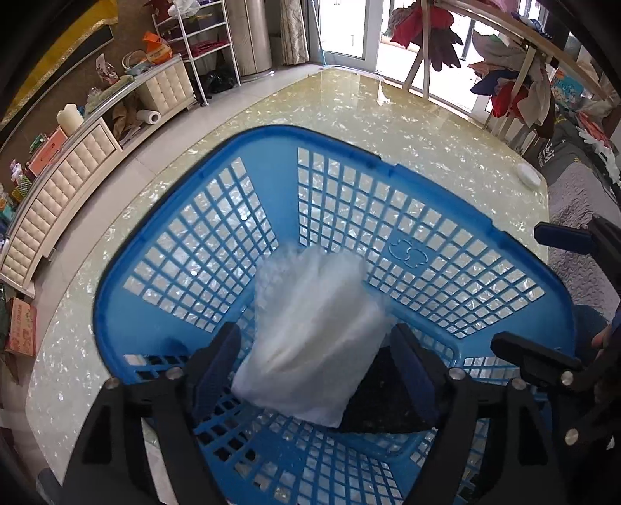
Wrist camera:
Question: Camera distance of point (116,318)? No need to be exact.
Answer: 9 cm

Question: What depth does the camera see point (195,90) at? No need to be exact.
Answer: 106 cm

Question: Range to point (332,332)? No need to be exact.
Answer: 15 cm

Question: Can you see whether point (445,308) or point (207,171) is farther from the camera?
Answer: Point (445,308)

